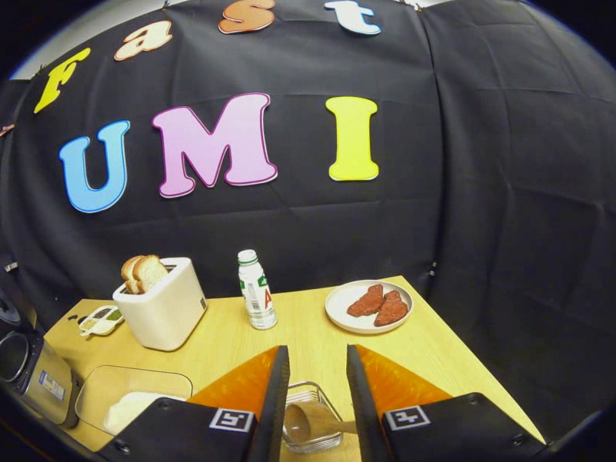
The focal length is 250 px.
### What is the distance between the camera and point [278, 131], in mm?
674 mm from the camera.

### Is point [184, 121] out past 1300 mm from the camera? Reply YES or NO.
NO

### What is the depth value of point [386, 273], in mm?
It's roughly 868 mm from the lens.

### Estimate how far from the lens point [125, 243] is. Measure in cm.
Roughly 65.0 cm from the viewpoint.

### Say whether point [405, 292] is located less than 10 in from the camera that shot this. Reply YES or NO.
NO

